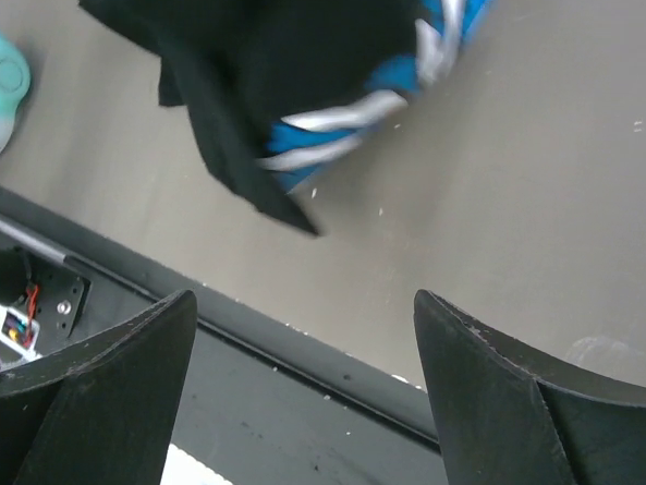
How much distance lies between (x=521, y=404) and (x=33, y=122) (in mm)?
589

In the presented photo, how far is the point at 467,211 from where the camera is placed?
0.336 metres

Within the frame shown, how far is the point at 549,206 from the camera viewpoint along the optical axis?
317 millimetres

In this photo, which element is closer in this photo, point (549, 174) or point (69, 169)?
point (549, 174)

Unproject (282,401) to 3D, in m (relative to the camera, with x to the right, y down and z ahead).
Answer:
(-0.036, 0.140, 0.376)

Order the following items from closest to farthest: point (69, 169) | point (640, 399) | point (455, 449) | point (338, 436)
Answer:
point (640, 399) < point (455, 449) < point (338, 436) < point (69, 169)

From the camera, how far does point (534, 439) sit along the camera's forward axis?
0.233 feet

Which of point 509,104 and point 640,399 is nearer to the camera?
point 640,399

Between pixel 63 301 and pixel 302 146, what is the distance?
1.145 feet

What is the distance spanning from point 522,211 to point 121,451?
0.311m

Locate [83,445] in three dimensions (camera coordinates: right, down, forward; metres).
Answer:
(-0.042, 0.036, 0.074)

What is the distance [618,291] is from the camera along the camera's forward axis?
0.302m

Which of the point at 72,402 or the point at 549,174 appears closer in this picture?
the point at 72,402

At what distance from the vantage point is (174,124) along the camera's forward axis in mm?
427

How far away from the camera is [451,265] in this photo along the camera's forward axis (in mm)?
338

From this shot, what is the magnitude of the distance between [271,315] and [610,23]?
348 millimetres

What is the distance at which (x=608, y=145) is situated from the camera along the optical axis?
1.005 feet

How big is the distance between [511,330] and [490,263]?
5.3 centimetres

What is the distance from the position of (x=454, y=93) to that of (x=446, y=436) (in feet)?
0.963

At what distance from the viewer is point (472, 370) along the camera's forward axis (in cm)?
9.8

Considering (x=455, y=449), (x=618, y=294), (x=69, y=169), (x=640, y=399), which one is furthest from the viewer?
(x=69, y=169)

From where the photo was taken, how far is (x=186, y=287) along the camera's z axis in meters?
0.419

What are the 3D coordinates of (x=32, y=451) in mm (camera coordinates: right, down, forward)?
(-42, 30, 60)
